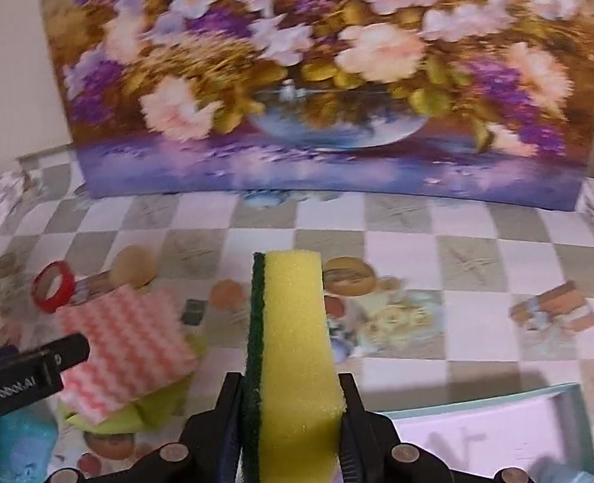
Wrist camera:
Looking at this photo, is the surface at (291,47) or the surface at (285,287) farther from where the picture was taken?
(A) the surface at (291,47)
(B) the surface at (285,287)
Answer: (A)
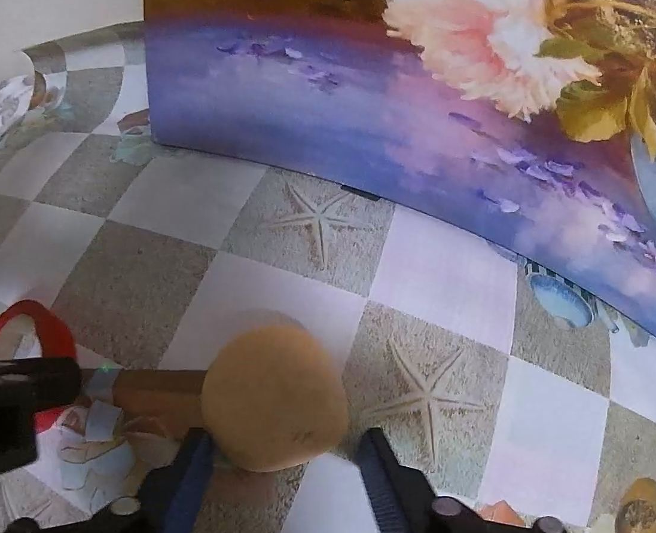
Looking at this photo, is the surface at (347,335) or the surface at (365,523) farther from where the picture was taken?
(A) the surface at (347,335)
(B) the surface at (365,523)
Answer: (A)
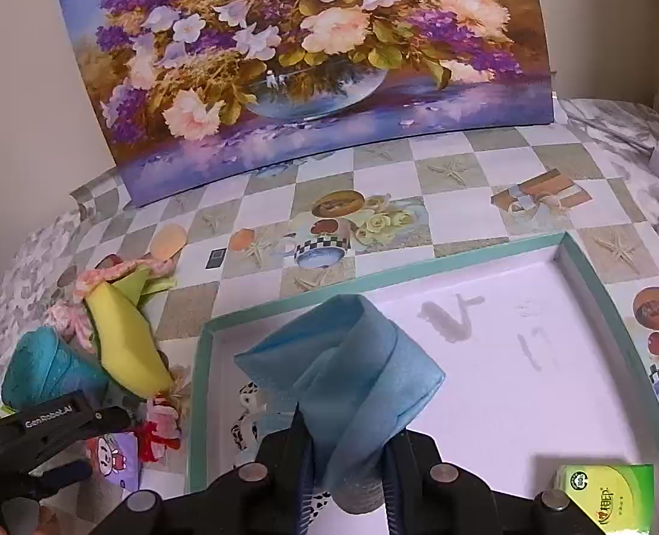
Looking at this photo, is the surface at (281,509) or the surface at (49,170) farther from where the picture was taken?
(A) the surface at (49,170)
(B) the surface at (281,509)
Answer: (A)
